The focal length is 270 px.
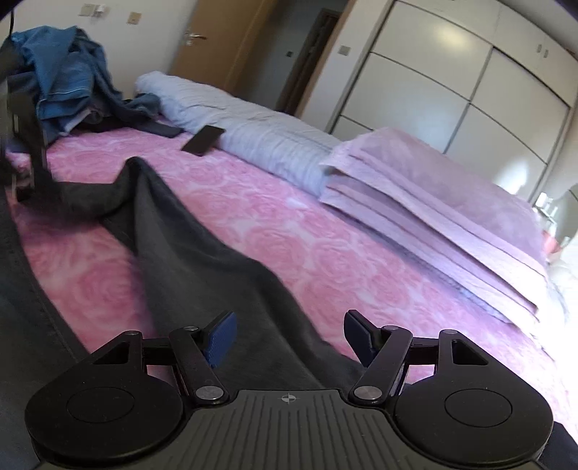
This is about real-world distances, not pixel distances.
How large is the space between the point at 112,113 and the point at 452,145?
74.30 inches

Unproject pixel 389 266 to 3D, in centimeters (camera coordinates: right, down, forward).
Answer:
(21.7, 4.0, 56.7)

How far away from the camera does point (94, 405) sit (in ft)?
0.137

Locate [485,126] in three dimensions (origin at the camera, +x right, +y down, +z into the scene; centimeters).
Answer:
(131.2, -83.1, 132.8)

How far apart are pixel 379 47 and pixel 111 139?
6.053 ft

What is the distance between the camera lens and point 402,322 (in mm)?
423

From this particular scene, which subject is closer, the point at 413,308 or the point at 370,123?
the point at 413,308

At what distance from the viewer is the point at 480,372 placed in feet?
0.184

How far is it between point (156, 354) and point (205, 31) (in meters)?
2.275

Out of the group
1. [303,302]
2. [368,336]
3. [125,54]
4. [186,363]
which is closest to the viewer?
[186,363]

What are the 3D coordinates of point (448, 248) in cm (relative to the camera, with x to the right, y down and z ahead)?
(38.4, -0.2, 58.0)

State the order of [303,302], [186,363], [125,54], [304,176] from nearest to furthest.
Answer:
[186,363]
[303,302]
[304,176]
[125,54]

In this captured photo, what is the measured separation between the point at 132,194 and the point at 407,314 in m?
0.504

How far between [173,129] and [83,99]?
1.180ft

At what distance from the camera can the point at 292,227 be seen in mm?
540

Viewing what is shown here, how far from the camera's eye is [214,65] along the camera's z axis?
178.5 cm

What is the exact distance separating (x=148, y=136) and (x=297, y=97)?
2775mm

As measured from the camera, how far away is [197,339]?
0.090 m

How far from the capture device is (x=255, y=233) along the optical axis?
47.3cm

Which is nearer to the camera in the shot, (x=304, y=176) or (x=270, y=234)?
(x=270, y=234)

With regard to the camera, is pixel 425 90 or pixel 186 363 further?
pixel 425 90

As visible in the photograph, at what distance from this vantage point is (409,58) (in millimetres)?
1408

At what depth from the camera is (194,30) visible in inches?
54.77
